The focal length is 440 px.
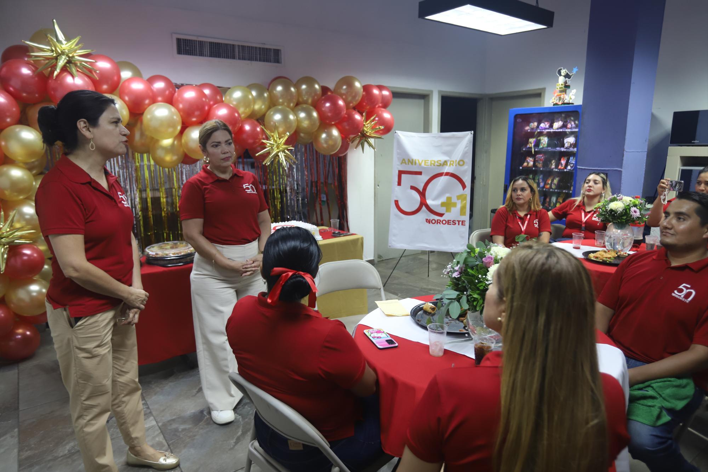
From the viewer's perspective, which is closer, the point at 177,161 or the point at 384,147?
the point at 177,161

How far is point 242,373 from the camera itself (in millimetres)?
1425

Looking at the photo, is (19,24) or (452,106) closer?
(19,24)

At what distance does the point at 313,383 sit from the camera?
129 centimetres

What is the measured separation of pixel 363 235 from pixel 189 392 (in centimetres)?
318

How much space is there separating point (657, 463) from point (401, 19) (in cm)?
525

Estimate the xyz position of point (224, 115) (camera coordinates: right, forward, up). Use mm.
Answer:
(-983, 3305, 912)

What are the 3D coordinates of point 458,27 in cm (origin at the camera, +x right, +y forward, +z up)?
(149, 617, 295)

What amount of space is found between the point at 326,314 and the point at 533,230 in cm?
185

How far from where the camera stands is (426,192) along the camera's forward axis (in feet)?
11.9

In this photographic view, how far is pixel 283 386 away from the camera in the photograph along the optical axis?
1.32 metres

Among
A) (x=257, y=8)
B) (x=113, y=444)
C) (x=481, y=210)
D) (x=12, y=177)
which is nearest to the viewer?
(x=113, y=444)

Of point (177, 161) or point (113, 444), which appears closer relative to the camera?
point (113, 444)

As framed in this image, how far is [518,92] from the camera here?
242 inches

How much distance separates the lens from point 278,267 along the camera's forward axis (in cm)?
138

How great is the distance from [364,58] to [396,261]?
257 cm

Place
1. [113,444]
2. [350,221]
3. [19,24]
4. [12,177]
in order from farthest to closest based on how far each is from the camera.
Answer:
[350,221] > [19,24] > [12,177] > [113,444]

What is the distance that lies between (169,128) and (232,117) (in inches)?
18.2

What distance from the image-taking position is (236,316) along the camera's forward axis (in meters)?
1.42

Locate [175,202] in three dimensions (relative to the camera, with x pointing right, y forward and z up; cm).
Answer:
(-165, 401, 31)

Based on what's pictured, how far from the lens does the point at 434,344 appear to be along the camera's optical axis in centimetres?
158

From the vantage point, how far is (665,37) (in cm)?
504

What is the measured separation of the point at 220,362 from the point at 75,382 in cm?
85
